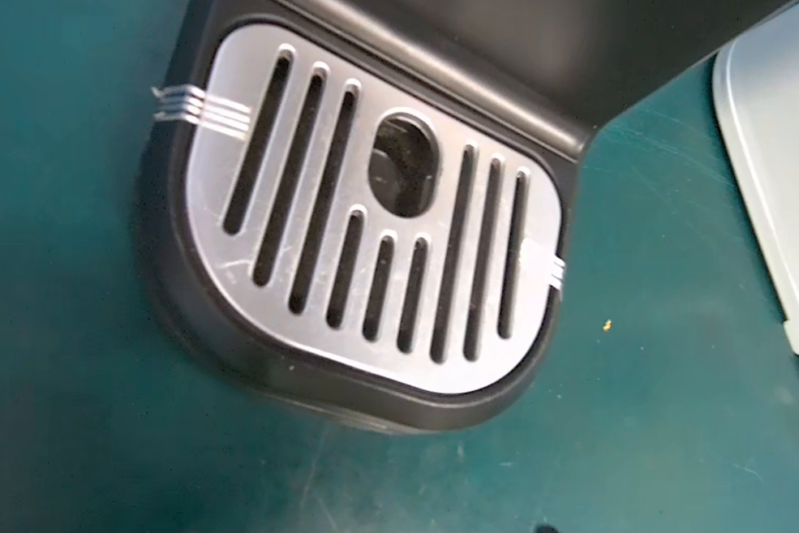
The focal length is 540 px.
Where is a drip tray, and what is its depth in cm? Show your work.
Location: (374, 225)
Edge pixels: (194, 139), (544, 322)
Size in pixels = √((544 − 194)² + (322 − 139)²) = 395 px
Actual size ≈ 10.0 cm
Depth = focal length × actual size ÷ size in pixels = 540 × 10.0 ÷ 395 = 13.7 cm
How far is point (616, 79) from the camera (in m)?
0.15
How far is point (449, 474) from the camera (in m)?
0.14
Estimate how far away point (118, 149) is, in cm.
12.7
